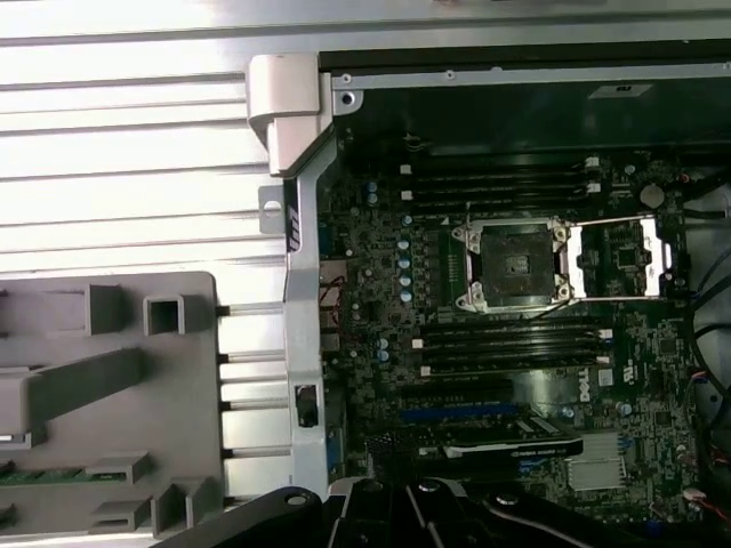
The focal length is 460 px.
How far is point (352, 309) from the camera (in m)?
0.358
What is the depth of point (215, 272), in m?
0.382
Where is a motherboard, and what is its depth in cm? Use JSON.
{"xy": [504, 299], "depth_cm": 36.3}
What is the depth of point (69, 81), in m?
0.385
